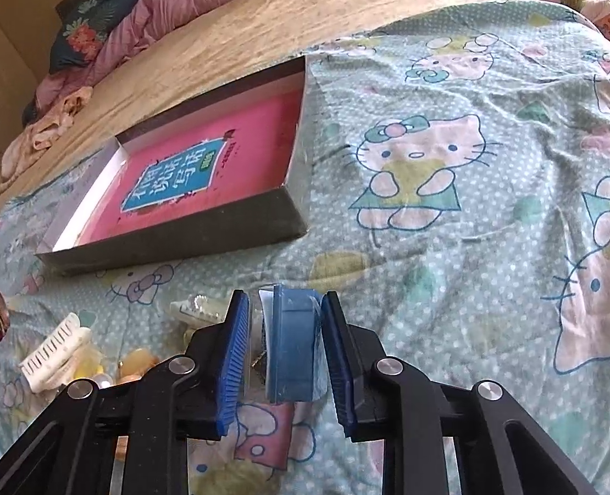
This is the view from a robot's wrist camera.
Input: Give the depth of point [438, 112] relative to the camera.
Output: The depth at point [438, 112] is 9.2 in.
Input: Determine whether point [276, 259] or point [171, 204] is closer to the camera.
Output: Between point [276, 259] and point [171, 204], the one that comes first in depth is point [276, 259].
Input: What distance is point [450, 0] from the camera at?
Output: Point [450, 0] lies at roughly 15.5 in from the camera.
Input: Is point [443, 369] farther from the camera than point [380, 209]?
Output: No.
Input: If you stretched a string from point [380, 209] straight to point [171, 204], how long would it be?
Output: Taking depth into account, point [380, 209] and point [171, 204] are 7.7 in apart.
Input: Please give distance of point [450, 0] from point [276, 259].
Output: Point [276, 259] lies at a distance from point [450, 0] of about 19.8 in.
Input: Judge whether point [416, 313] lies more than 3 in away from the camera.
Output: Yes.
